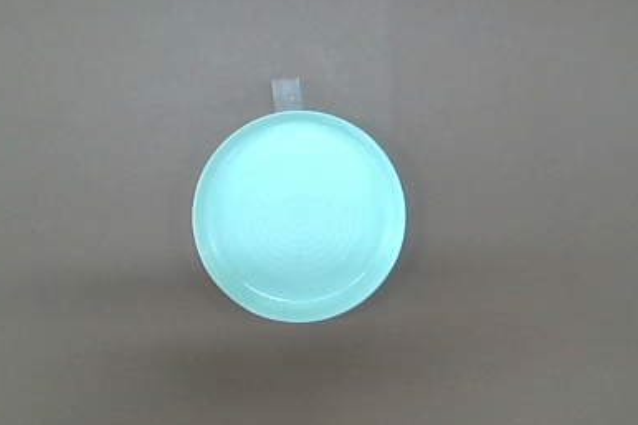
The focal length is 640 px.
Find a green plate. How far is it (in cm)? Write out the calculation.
Pixel: (298, 202)
Edge pixels: (192, 216), (404, 216)
Size in pixels = 404 - 192 = 212 px
True size ~ 18.7 cm
Distance = focal length * true size / size in pixels = 640 * 18.7 / 212 = 56.5 cm
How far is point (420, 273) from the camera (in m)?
0.582
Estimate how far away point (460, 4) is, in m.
0.559
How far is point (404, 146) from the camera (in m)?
0.570
